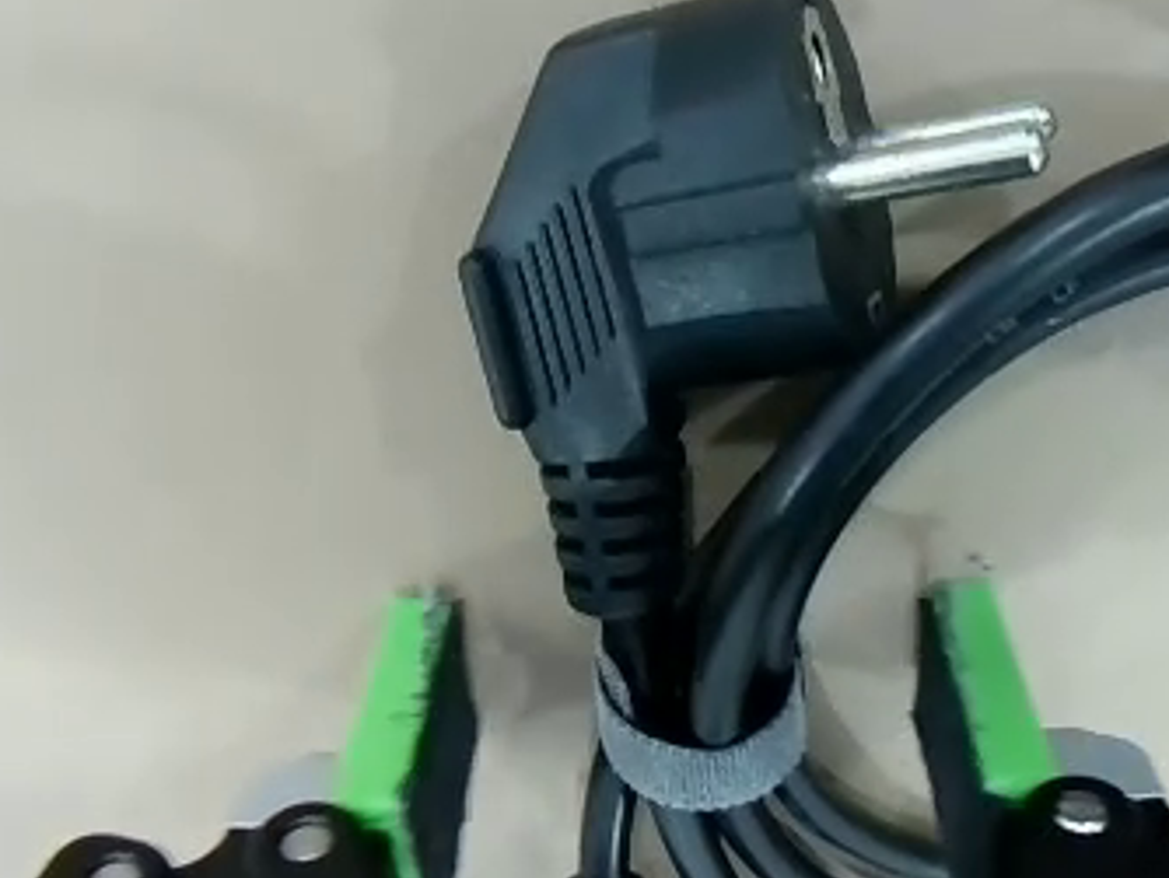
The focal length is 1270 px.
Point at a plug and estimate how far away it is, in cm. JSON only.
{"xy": [684, 232], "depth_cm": 10.5}
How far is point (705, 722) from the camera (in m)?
0.129
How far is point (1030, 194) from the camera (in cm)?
13.6
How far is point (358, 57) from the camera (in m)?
0.123
